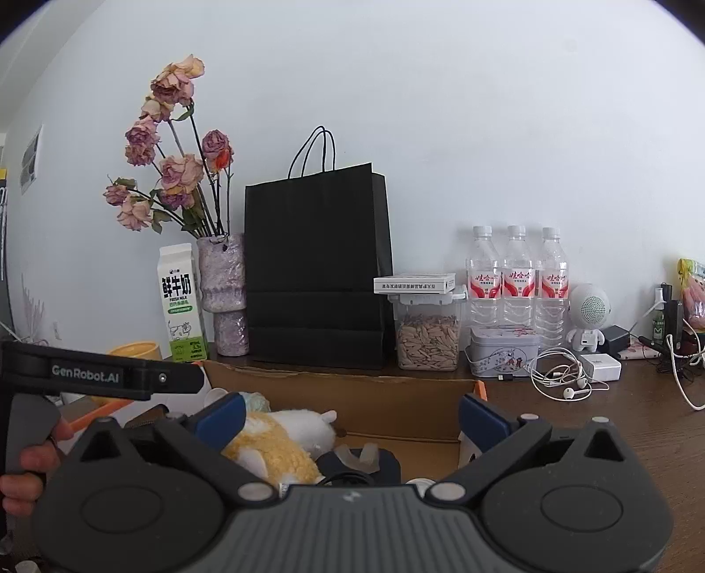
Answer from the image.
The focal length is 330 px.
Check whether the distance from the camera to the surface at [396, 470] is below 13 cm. No.
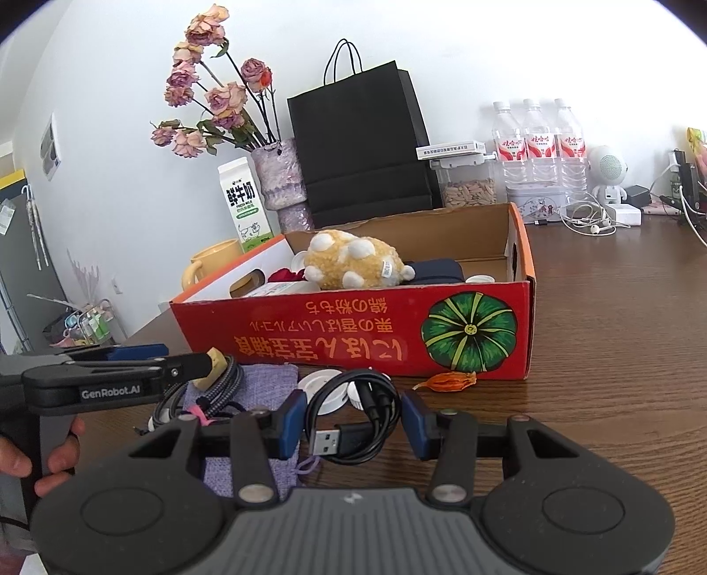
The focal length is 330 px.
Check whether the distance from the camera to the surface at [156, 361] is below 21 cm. Yes.
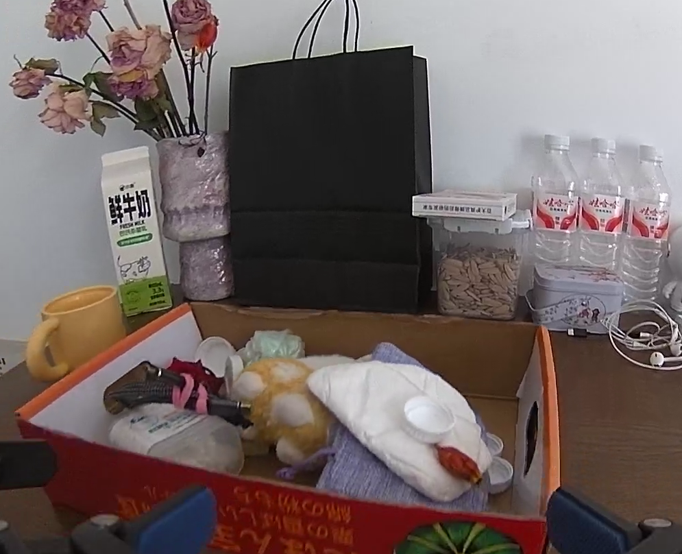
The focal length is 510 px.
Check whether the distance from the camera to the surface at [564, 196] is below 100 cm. Yes.
